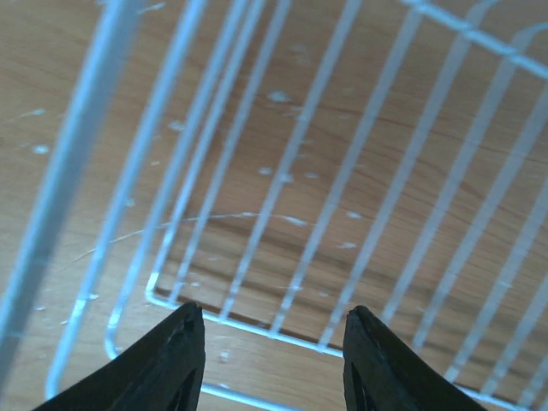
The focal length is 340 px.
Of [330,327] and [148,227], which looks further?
[330,327]

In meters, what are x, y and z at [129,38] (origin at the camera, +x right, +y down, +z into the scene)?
(-0.072, -0.083, 0.166)

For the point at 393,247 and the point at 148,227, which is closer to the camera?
the point at 148,227

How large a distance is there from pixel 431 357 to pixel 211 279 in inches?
5.90

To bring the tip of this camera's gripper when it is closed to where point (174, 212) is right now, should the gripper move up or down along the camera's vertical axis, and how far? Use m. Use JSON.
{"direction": "up", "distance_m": 0.028}

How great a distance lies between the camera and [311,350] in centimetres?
20.2

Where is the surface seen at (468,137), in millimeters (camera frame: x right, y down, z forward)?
(116, -40, 198)

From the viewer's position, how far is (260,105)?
0.179 metres

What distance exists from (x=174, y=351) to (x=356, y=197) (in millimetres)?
144

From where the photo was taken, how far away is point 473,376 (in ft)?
0.723

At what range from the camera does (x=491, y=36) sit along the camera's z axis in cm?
19.2

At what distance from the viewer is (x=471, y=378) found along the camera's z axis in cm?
22.0

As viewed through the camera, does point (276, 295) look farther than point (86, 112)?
Yes

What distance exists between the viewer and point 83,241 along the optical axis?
17.6 cm

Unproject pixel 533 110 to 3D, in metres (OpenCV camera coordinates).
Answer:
(0.158, -0.057, 0.201)

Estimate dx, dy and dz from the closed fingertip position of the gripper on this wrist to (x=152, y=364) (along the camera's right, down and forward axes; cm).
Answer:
(-2.4, -0.3, -3.4)

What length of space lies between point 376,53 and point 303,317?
156 millimetres

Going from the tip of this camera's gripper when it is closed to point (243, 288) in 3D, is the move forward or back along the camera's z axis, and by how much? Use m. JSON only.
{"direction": "forward", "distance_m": 0.095}

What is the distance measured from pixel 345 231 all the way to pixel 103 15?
169mm

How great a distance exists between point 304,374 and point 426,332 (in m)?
0.082

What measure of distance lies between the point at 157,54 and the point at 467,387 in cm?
27.9

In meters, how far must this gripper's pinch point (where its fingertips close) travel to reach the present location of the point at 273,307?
0.103

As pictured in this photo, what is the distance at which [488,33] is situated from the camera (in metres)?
0.191

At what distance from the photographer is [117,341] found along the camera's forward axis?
18.5 centimetres

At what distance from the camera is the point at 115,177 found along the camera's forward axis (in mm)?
174
